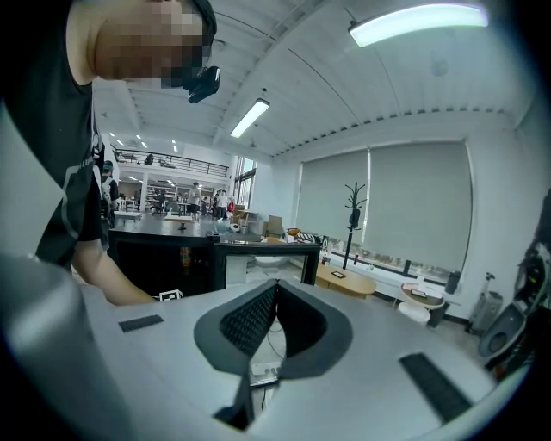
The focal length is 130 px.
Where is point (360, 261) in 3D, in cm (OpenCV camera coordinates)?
(145.9, 81.0, 207.6)

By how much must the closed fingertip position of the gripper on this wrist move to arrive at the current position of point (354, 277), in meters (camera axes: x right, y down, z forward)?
(0.935, 0.707, 1.301)

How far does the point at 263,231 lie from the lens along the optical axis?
147.44 inches

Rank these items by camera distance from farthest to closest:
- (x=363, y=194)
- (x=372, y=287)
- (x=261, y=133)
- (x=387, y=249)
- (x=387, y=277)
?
(x=261, y=133) > (x=363, y=194) > (x=387, y=249) > (x=387, y=277) > (x=372, y=287)

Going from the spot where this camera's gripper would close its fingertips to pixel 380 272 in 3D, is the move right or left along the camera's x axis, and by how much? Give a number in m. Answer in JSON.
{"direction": "right", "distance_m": 1.598}

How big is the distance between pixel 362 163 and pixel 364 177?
0.290m

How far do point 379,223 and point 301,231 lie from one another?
5.646 feet

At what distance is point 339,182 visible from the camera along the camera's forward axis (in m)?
2.443

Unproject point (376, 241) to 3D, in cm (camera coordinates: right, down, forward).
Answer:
(162.2, 41.7, 187.1)

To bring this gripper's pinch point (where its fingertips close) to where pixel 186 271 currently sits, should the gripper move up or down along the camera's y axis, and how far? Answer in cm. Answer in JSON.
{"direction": "down", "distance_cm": 18.7}

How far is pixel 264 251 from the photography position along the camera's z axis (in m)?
0.418

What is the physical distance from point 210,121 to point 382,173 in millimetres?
3358

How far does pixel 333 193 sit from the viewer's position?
8.327 feet

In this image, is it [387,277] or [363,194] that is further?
[363,194]

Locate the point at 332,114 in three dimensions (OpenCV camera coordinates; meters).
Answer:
(0.859, -1.656, 1.704)

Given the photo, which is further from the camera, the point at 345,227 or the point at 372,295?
the point at 345,227

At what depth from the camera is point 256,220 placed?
13.248ft

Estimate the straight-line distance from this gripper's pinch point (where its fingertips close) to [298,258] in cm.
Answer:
40.3

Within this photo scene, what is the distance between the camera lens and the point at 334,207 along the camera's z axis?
2514 millimetres

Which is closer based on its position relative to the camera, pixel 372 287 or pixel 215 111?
pixel 372 287

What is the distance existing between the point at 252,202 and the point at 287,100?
3.449 meters

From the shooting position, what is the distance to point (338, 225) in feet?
7.956

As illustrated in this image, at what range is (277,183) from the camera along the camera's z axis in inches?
145.42

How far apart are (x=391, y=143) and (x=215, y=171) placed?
5.089 metres

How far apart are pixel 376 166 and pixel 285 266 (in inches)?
95.38

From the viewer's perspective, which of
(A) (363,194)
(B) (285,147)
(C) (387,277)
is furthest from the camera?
(B) (285,147)

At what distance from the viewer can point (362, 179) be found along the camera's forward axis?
2095 millimetres
